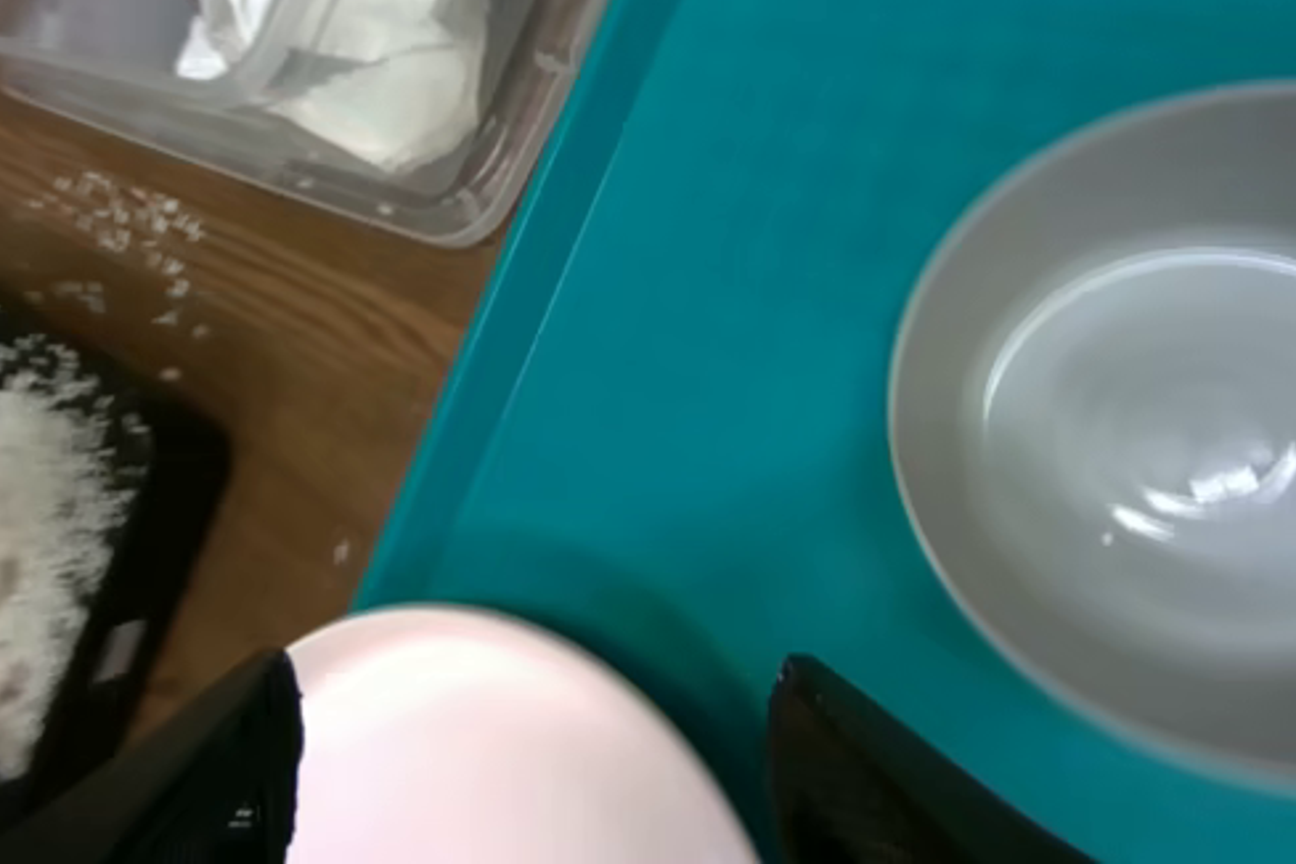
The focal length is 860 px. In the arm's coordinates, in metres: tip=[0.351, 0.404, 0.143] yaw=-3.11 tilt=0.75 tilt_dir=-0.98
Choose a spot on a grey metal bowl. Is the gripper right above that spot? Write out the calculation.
Grey metal bowl: pixel (1140, 361)
Spot straight below the gripper: (779, 614)
Offset right in the picture ≈ 0.084 m
Offset up in the picture ≈ 0.058 m
Picture right, in the arm's axes = (cos(yaw), sin(yaw)) = (cos(-3.11), sin(-3.11)) = (-1.000, -0.032)
Picture up, in the arm's axes = (-sin(yaw), cos(yaw)) = (0.032, -1.000)
Move = offset right · picture right + offset up · picture up = 0.084 · (-1.000, -0.032) + 0.058 · (0.032, -1.000) = (-0.082, -0.061) m
Target = tip + move = (0.351, 0.404) + (-0.082, -0.061) = (0.269, 0.343) m
Distance to move = √((-0.082)² + (-0.061)²) = 0.102 m
Lined up (within 0.02 m)? 0.102 ≥ 0.02, so no
